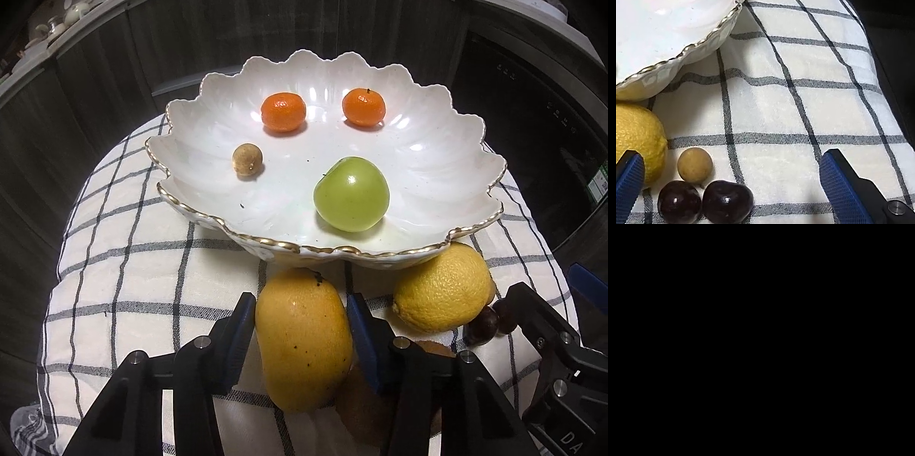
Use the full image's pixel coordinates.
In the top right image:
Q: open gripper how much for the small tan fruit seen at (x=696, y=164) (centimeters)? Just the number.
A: 2.4
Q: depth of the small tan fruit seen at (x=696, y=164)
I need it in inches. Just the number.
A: 6.1
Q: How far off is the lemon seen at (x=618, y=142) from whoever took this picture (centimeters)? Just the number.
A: 13.0
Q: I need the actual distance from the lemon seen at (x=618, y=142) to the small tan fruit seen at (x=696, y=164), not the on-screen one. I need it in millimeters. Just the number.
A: 49
